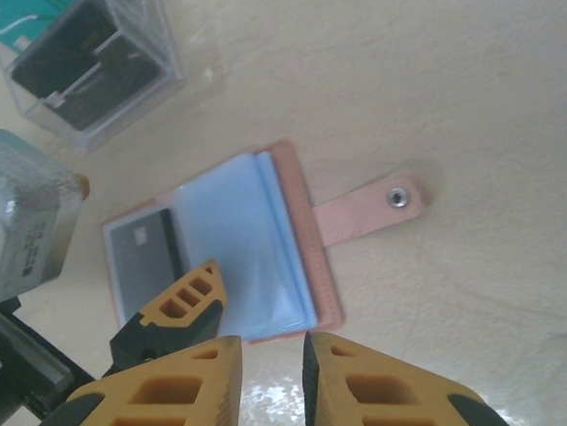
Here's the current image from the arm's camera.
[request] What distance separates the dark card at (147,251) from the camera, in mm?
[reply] About 252 mm.
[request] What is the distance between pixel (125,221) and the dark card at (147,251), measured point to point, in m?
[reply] About 0.032 m.
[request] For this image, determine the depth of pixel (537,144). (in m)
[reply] About 0.161 m.
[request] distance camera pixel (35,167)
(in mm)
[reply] About 111 mm.
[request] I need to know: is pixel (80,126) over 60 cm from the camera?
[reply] No.
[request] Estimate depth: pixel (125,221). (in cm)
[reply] About 26.7 cm.
